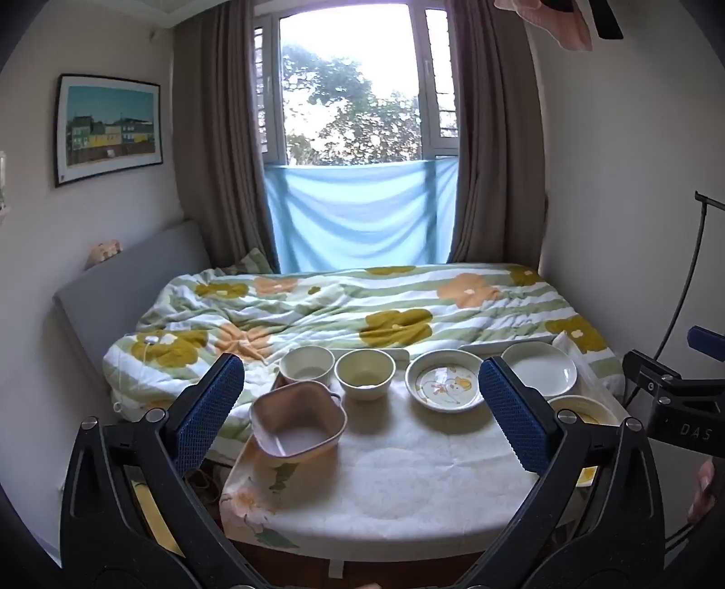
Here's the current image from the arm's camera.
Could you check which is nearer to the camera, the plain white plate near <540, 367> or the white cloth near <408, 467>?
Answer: the white cloth
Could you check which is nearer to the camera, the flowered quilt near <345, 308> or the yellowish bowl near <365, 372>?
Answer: the yellowish bowl
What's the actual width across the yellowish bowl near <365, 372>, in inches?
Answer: 4.7in
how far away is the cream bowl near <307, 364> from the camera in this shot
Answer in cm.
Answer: 61.1cm
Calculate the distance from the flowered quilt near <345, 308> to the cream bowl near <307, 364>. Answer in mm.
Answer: 630mm
